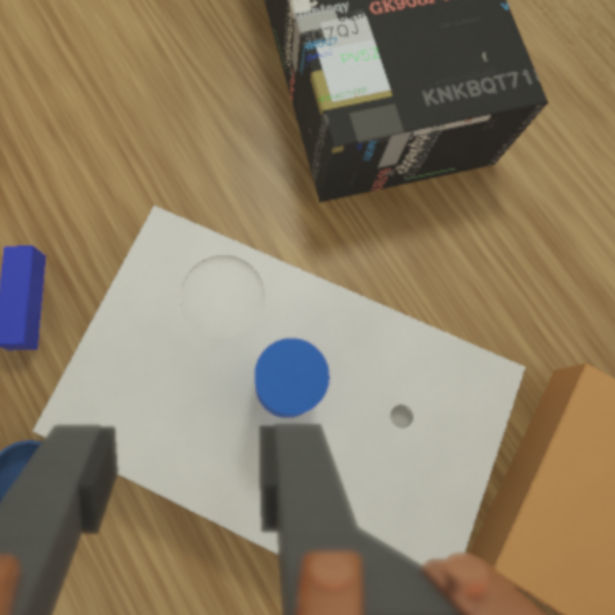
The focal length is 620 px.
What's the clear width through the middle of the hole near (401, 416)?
1.1 cm
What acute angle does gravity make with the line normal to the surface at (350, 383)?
0°
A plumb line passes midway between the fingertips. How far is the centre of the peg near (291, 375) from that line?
3.4 cm
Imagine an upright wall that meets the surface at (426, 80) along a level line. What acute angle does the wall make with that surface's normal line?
0°
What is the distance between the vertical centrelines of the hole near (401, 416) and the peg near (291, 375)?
5.3 cm
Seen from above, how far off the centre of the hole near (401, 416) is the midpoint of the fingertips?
7.6 cm
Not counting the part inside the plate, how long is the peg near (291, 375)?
5.0 cm
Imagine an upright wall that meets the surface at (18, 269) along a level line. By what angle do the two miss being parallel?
90°
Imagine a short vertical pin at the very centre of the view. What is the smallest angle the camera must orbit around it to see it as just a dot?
12°
